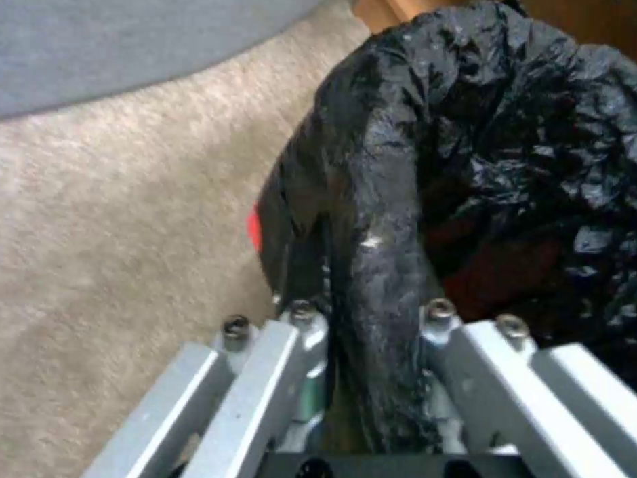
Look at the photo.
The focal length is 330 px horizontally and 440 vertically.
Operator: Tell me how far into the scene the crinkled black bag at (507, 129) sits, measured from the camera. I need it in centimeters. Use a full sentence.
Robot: The crinkled black bag at (507, 129) appears at a camera distance of 18.2 cm.
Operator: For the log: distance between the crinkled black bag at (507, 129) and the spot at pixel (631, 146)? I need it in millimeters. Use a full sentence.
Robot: The distance separating the crinkled black bag at (507, 129) and the spot at pixel (631, 146) is roughly 59 mm.
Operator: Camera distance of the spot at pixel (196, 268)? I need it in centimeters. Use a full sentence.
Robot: From the viewpoint of this photo, the spot at pixel (196, 268) is 31.8 cm away.
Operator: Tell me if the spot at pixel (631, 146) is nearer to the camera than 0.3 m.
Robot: yes
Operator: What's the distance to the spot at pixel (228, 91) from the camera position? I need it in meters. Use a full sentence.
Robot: In this image, the depth of the spot at pixel (228, 91) is roughly 0.406 m.
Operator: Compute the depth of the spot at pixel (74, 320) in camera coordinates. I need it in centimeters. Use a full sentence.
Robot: Along the camera's viewing axis, the spot at pixel (74, 320) is 26.2 cm out.
